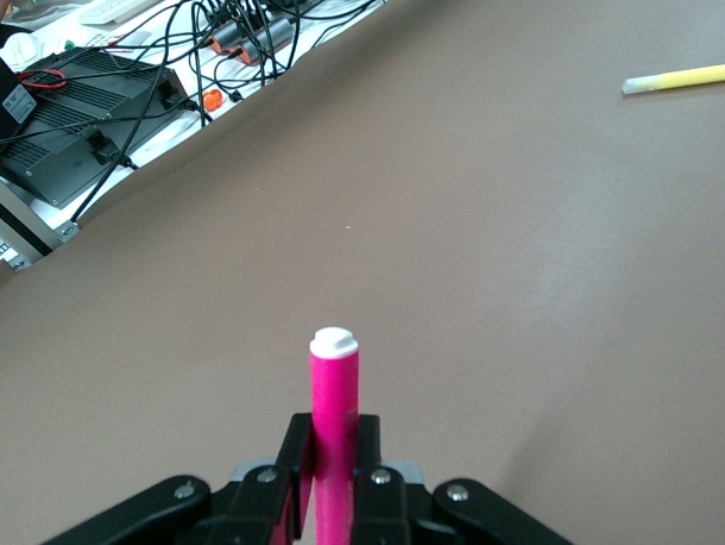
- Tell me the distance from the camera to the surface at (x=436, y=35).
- approximately 66.0 cm
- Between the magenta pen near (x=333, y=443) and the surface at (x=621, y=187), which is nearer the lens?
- the magenta pen near (x=333, y=443)
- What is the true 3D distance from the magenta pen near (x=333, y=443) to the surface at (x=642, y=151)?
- approximately 45.0 cm
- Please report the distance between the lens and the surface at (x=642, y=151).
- approximately 44.7 cm
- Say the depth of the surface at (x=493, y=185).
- approximately 45.8 cm
